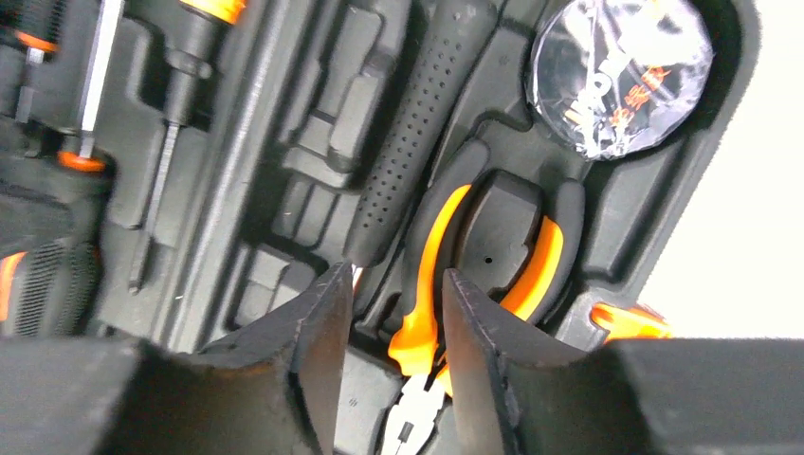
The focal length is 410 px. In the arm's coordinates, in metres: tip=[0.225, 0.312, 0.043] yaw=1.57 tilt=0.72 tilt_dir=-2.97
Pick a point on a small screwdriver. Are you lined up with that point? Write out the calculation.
Small screwdriver: pixel (37, 32)
Going straight down, the gripper lands at: (397, 271)
Error right in the picture ≈ -0.141 m
Error up in the picture ≈ 0.089 m
Picture right, in the arm's axes = (cos(yaw), sin(yaw)) = (cos(1.57), sin(1.57)) = (0.001, 1.000)
Picture up, in the arm's axes = (-sin(yaw), cos(yaw)) = (-1.000, 0.001)
Move = error right * picture right + error up * picture up = -0.141 * (0.001, 1.000) + 0.089 * (-1.000, 0.001) = (-0.089, -0.141) m
New position = tip + move = (0.225, 0.312) + (-0.089, -0.141) = (0.136, 0.171) m
Distance to move = sqrt((-0.089)^2 + (-0.141)^2) = 0.167 m
Lined up (within 0.02 m)? 0.167 >= 0.02, so no
